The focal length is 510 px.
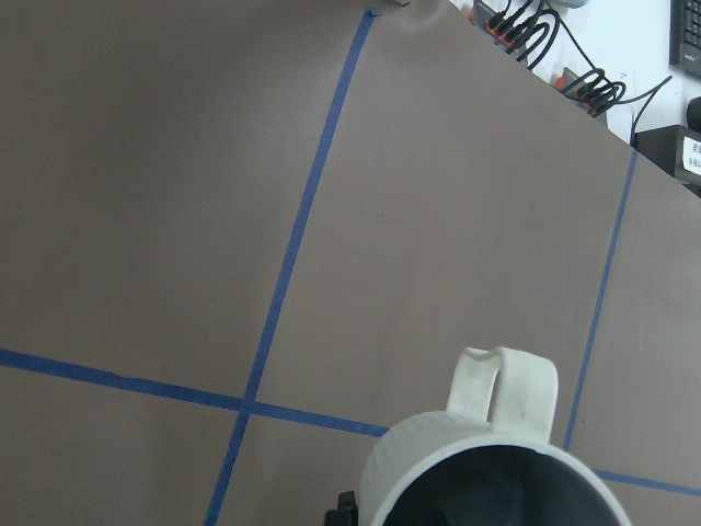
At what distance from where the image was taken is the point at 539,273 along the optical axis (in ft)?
1.837

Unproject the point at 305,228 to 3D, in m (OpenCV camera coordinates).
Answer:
(-0.038, -0.031, 0.420)

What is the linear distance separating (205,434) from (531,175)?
1.355ft

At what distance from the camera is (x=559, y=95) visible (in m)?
0.567

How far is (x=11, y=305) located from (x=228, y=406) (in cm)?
16.2

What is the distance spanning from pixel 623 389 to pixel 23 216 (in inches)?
26.21

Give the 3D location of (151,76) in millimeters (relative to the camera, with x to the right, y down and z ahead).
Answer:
(-141, -134, 359)

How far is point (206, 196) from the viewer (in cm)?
38.0

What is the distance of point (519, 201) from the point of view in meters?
0.542

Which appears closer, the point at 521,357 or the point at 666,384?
the point at 521,357

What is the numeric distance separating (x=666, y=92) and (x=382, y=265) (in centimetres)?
70.3

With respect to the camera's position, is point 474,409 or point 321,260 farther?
point 321,260

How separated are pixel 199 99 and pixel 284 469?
11.70 inches

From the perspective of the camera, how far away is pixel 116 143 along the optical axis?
349mm

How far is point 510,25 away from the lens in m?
0.616

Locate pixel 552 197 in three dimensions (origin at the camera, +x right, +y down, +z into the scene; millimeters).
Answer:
(224, -76, 568)

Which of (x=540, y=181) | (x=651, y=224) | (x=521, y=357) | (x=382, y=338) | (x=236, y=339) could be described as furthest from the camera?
(x=651, y=224)

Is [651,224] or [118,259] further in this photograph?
[651,224]

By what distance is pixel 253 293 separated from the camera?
39.9cm

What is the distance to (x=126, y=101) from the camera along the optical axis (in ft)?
1.154

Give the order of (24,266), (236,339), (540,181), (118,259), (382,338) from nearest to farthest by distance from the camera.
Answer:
(24,266) → (118,259) → (236,339) → (382,338) → (540,181)

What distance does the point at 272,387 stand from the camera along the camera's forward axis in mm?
409

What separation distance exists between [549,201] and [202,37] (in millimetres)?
392
